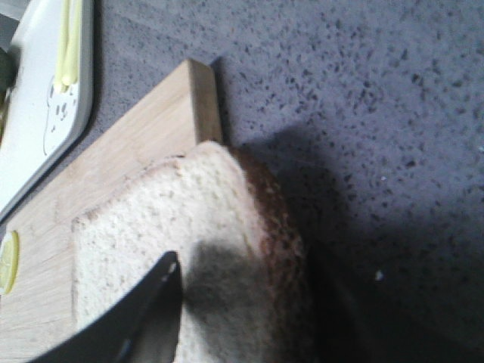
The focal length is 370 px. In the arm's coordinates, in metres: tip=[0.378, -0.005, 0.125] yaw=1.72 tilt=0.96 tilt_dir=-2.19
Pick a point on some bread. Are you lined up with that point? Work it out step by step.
Bread: at (210, 206)
Going straight down, the gripper lands at: (249, 275)
Gap right in the image ≈ -0.011 m
Gap up in the image ≈ 0.023 m
Image right, in the arm's axes = (cos(yaw), sin(yaw)) = (cos(1.72), sin(1.72)) = (-0.149, 0.989)
Image up, in the arm's axes = (-sin(yaw), cos(yaw)) = (-0.989, -0.149)
Move = gap right × image right + gap up × image up = -0.011 × (-0.149, 0.989) + 0.023 × (-0.989, -0.149) = (-0.021, -0.014) m
Target = tip + move = (0.378, -0.005) + (-0.021, -0.014) = (0.357, -0.019) m
Length of the move = √((-0.021)² + (-0.014)²) = 0.025 m
Lined up (within 0.02 m)? 0.025 ≥ 0.02, so no
